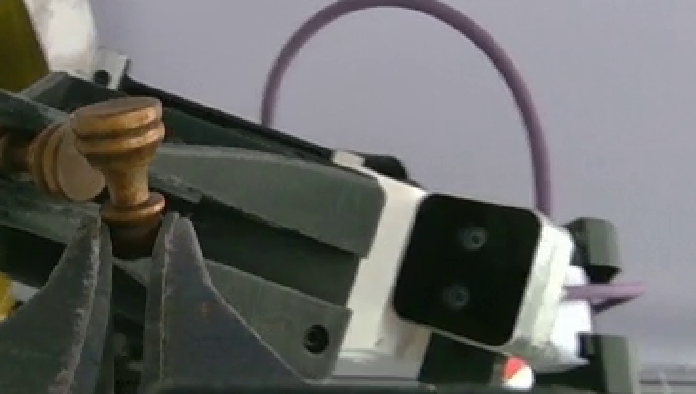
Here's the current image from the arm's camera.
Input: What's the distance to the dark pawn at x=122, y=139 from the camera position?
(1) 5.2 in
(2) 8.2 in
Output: (1) 5.2 in
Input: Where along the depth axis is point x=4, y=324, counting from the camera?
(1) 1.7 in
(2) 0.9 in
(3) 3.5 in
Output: (3) 3.5 in
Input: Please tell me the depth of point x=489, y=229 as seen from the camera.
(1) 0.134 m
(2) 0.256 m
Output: (2) 0.256 m
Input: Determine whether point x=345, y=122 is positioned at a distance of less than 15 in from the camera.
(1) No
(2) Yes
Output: (1) No
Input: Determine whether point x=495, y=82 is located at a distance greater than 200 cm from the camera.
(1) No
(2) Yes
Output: (1) No
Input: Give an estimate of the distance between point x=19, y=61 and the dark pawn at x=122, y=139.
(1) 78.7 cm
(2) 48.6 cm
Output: (2) 48.6 cm
